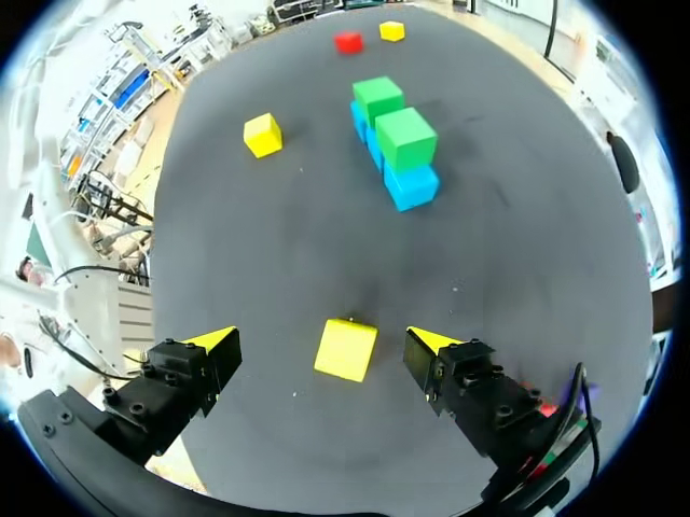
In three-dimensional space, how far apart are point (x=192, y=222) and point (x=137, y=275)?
0.994 metres
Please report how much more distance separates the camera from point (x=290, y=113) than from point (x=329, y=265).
0.063 metres
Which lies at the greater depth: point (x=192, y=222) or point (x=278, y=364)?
point (x=192, y=222)
